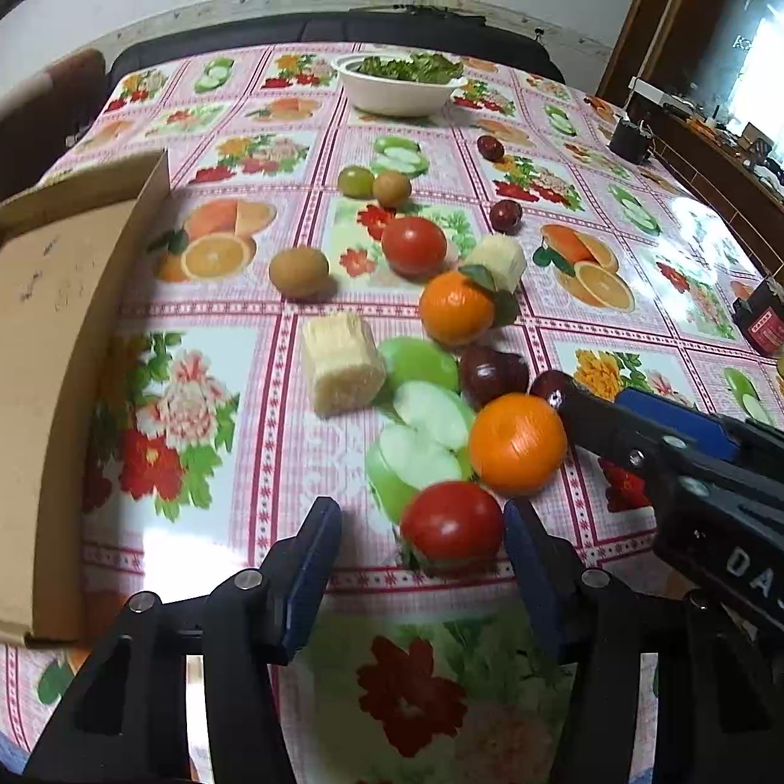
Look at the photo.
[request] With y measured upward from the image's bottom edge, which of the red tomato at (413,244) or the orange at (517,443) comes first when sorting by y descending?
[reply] the red tomato
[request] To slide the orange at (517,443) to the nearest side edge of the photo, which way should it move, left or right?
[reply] right
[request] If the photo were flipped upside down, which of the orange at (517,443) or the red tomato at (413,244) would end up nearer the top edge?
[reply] the orange
